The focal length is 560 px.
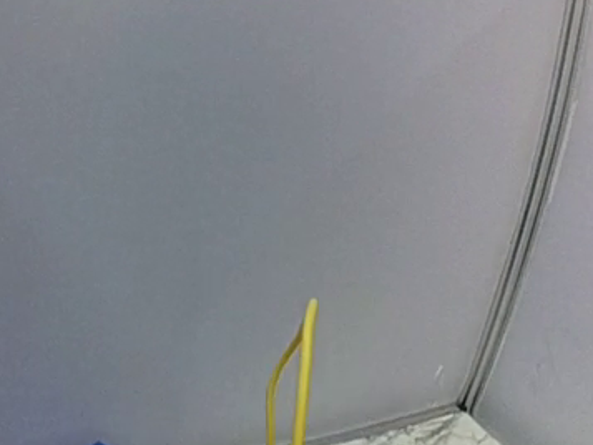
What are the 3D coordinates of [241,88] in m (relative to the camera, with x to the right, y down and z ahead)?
(-0.065, -0.159, 0.653)

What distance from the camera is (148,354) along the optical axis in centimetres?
72.7

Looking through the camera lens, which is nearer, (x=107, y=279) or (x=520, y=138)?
(x=107, y=279)

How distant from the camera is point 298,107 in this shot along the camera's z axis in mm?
694

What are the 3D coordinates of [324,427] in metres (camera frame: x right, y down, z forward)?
(0.050, 0.357, 0.934)

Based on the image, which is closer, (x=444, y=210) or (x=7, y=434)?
(x=7, y=434)

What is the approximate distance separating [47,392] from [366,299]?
0.491m

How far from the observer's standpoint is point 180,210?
0.674 m

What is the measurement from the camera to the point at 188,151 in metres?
0.653

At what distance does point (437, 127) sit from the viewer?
0.806 m

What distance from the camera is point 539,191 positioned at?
3.099 ft

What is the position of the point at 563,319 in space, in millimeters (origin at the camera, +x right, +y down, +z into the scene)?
(476, 176, 915)

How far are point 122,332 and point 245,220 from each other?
219mm

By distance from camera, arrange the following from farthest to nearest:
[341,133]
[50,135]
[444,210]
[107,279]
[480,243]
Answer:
[480,243]
[444,210]
[341,133]
[107,279]
[50,135]

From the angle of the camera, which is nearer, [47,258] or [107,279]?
[47,258]

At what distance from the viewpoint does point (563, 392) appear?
904 millimetres

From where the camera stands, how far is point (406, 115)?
0.772 metres

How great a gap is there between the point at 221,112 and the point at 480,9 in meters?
0.425

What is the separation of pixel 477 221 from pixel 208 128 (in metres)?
0.501

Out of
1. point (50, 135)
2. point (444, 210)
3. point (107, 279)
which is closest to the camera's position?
point (50, 135)

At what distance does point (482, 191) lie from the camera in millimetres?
899

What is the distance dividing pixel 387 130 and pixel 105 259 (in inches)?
16.34

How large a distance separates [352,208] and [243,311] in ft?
0.690
